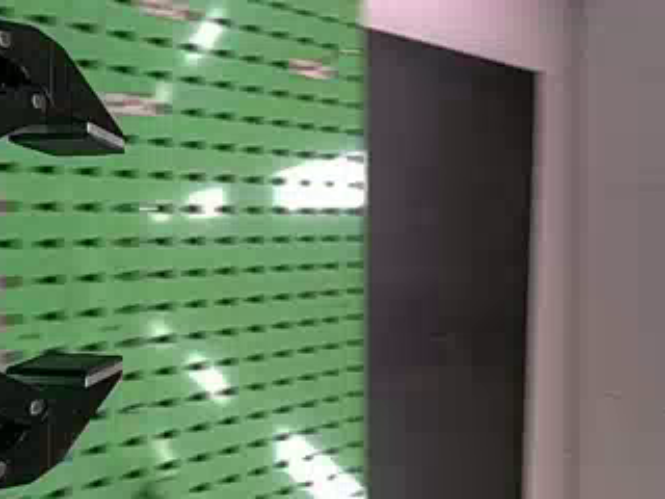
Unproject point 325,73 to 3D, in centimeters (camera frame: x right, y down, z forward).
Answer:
(-1.4, -31.5, 80.5)

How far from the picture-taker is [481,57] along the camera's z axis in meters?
1.079

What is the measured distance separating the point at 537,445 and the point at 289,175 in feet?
3.673

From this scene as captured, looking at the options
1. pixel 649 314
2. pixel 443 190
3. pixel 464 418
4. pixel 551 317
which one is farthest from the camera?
pixel 551 317

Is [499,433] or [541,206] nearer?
[499,433]

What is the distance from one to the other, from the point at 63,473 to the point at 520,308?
1.068 m

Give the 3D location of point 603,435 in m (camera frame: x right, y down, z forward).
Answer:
(0.793, 0.546, 1.337)

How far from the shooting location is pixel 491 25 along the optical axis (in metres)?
1.191

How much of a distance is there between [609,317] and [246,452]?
1.110 m

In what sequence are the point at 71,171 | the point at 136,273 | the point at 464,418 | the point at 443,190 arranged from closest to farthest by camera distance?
1. the point at 71,171
2. the point at 136,273
3. the point at 443,190
4. the point at 464,418

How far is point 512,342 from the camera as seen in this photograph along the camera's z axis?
3.913 ft

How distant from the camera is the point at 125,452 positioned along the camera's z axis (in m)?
0.642

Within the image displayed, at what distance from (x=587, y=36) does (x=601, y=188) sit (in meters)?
0.453

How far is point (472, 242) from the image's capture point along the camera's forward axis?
1.098 m

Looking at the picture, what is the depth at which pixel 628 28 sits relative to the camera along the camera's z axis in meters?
1.256

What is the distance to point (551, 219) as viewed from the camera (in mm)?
1341

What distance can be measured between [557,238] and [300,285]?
928 millimetres

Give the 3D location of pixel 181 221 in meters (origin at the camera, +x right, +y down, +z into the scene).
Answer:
(-0.231, -0.043, 0.677)

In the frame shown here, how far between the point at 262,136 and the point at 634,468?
1.351 metres

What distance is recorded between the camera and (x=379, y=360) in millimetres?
970

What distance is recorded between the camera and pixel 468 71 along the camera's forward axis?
1062mm

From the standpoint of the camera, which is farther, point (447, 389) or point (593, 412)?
point (593, 412)

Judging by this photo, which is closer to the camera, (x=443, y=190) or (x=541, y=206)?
(x=443, y=190)
